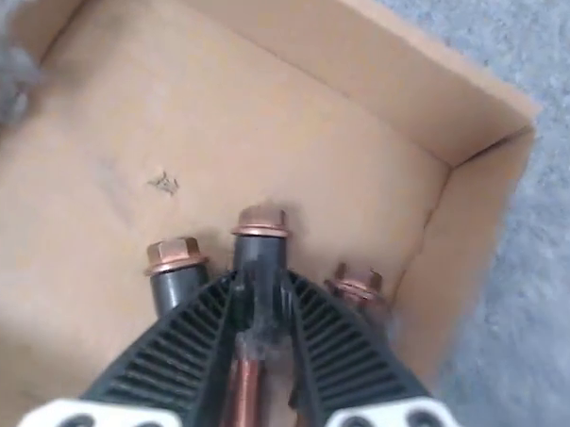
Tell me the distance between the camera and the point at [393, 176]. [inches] 7.0
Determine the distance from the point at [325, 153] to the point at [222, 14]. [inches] 2.7
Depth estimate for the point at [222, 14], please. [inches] 6.7
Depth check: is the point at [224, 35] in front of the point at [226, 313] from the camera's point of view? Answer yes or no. No
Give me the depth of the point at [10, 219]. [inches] 6.1
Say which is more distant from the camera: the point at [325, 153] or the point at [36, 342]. point at [325, 153]
